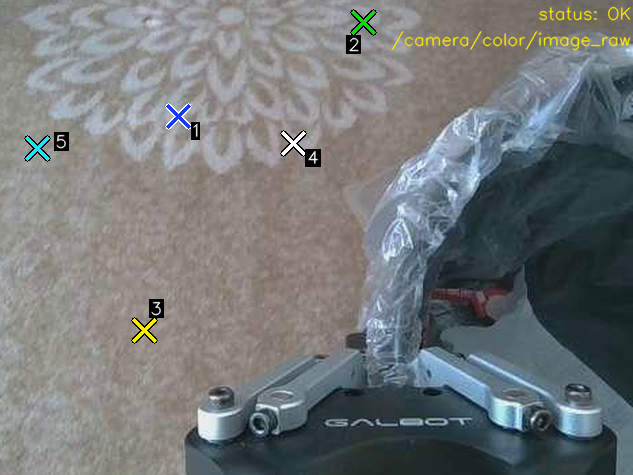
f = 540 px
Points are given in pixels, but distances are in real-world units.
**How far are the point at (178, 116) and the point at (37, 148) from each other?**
About 13.8 cm apart.

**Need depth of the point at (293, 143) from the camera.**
Estimated at 55.3 cm.

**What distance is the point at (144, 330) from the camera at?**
46.2 cm or so.

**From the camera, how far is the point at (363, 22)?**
It's about 63.7 cm away.

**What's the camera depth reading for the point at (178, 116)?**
It's roughly 56.5 cm from the lens.

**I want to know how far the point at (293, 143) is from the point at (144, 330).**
Roughly 23.2 cm.

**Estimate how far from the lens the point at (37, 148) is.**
About 54.1 cm.

